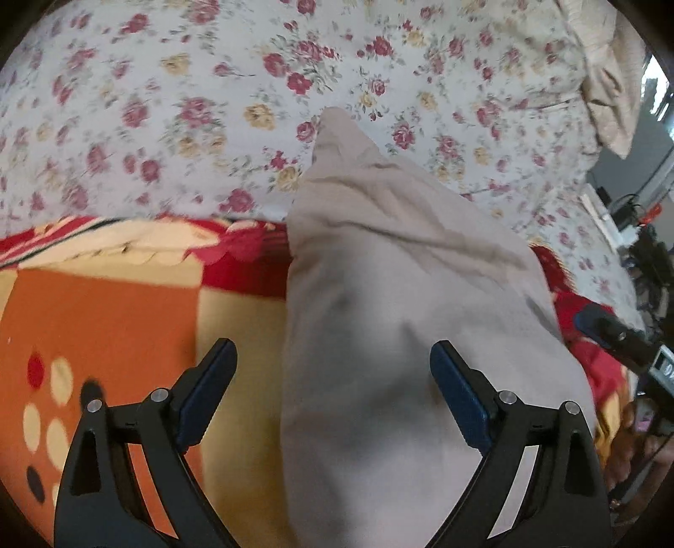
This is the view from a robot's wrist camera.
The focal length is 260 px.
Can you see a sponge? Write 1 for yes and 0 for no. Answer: 0
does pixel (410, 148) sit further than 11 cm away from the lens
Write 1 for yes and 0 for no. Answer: 1
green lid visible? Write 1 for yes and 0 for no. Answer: 0
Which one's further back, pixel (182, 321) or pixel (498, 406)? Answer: pixel (182, 321)
